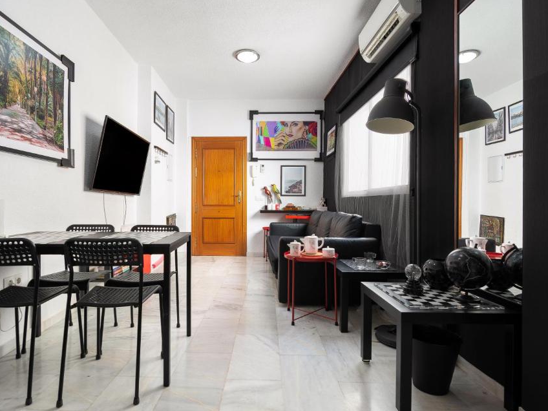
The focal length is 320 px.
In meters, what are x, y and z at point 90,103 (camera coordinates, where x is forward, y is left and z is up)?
(3.09, 1.81, 1.01)

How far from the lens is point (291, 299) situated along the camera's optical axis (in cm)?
310

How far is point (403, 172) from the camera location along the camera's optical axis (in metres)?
2.88

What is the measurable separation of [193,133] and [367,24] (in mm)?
3748

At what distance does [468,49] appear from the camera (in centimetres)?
196

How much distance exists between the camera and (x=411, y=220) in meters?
2.67

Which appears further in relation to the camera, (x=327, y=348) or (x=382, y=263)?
(x=382, y=263)

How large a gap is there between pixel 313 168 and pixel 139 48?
348cm

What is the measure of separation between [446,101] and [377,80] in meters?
1.49

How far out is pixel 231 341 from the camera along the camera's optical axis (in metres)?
2.30

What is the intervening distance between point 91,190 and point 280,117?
3.86 meters

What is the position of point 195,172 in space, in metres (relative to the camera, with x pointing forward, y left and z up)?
(6.03, 1.49, 0.63)

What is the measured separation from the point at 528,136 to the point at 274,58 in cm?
345

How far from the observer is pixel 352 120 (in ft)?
14.4

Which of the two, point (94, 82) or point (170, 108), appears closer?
point (94, 82)

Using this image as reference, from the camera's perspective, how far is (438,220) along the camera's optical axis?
7.33ft

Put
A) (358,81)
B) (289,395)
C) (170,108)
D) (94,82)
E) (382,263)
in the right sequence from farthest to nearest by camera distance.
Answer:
(170,108) → (358,81) → (94,82) → (382,263) → (289,395)

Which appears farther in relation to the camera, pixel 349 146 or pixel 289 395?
pixel 349 146

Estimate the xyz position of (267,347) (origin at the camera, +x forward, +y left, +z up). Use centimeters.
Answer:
(223, 5, -98)

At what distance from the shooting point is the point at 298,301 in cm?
308

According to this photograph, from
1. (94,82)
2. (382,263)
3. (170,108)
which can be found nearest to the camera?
(382,263)

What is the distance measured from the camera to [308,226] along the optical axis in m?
5.29

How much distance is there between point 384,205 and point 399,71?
123 centimetres
